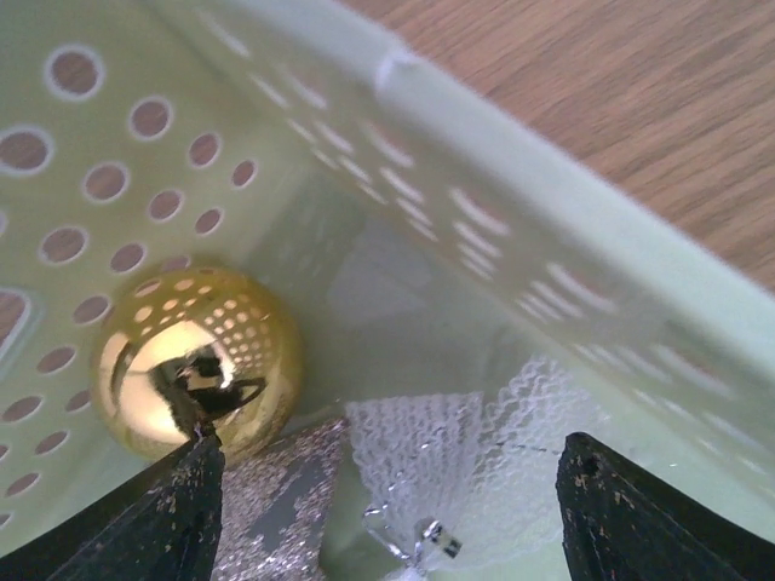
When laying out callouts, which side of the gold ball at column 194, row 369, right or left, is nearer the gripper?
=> right
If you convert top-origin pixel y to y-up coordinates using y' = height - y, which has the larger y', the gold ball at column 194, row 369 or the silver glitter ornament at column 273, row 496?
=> the gold ball
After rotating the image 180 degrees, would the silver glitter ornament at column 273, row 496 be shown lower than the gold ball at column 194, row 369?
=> no
